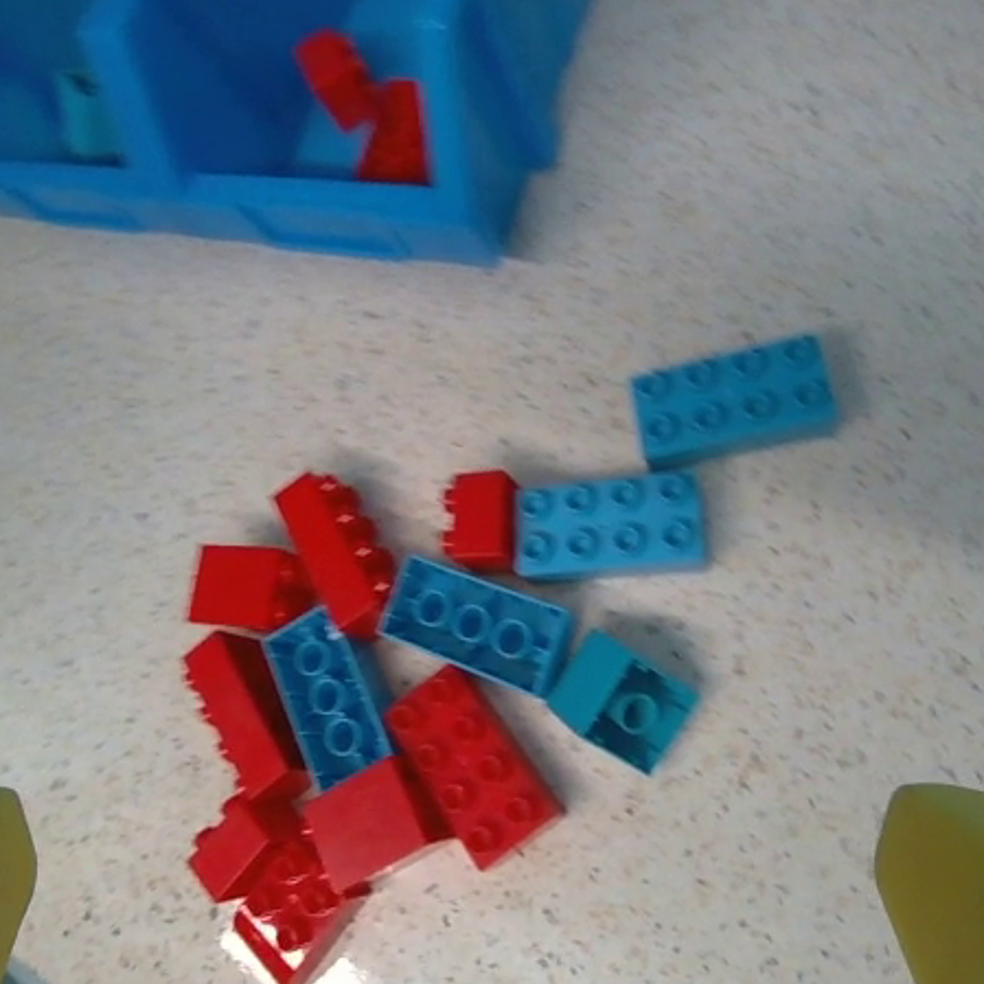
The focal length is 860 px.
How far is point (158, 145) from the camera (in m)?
0.353
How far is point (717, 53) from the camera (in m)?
0.351
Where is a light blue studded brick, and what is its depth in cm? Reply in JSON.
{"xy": [502, 634], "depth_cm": 29.9}
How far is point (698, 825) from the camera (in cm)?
27.7
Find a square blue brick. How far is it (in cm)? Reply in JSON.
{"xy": [754, 397], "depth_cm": 28.6}
